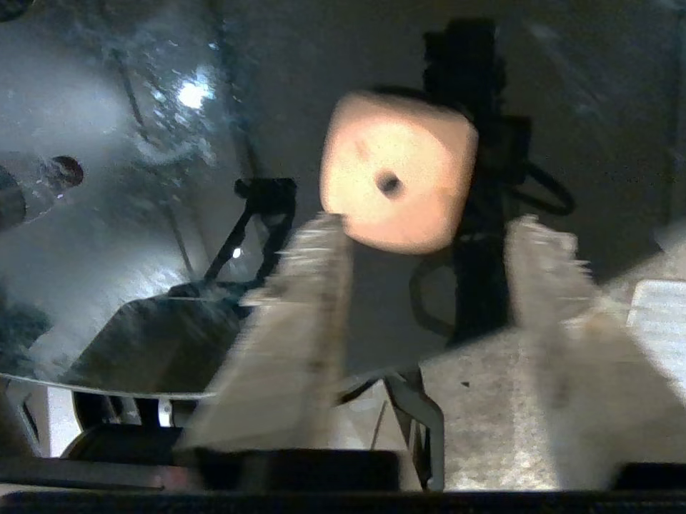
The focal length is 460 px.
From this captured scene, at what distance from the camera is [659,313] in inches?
23.45

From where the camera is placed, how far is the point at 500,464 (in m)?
0.79

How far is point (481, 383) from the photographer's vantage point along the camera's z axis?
0.76 meters

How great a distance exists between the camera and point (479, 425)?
79.0 cm

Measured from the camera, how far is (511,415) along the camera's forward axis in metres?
0.74

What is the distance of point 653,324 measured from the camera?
23.95 inches

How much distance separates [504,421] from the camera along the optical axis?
75.0 centimetres
